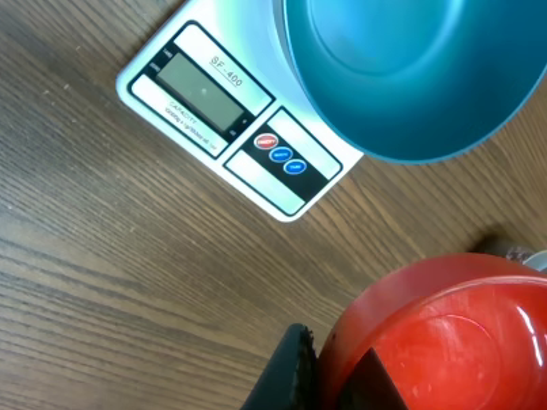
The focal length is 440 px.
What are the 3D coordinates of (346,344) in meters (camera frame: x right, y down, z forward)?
(0.013, 0.024, 0.076)

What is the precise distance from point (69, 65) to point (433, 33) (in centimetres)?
21.8

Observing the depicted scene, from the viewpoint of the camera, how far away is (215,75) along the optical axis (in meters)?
0.263

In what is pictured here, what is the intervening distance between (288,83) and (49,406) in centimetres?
29.0

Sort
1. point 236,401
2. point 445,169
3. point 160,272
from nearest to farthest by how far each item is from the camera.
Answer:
point 160,272, point 445,169, point 236,401

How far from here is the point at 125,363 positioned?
35.3 cm

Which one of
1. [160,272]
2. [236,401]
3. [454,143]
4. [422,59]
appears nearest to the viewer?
[454,143]

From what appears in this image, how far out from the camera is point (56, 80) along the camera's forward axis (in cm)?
25.9

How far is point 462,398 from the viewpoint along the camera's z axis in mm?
99

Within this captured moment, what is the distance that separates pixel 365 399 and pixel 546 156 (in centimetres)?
44.0

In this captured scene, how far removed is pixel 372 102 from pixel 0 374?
0.307m

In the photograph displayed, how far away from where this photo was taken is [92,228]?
30.1 cm

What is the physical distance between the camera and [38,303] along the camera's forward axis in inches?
12.29

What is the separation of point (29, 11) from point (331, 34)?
0.160 metres

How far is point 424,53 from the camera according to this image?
274mm

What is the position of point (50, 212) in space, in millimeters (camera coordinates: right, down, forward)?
(-134, 4, 289)

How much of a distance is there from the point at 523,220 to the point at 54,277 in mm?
426

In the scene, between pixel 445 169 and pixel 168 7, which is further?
pixel 445 169

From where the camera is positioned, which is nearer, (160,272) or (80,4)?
(80,4)

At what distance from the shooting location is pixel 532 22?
0.233m

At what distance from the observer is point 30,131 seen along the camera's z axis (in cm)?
26.7

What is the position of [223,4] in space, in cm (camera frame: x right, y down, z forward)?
(-2.7, -11.1, 24.7)

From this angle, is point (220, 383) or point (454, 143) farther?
point (220, 383)
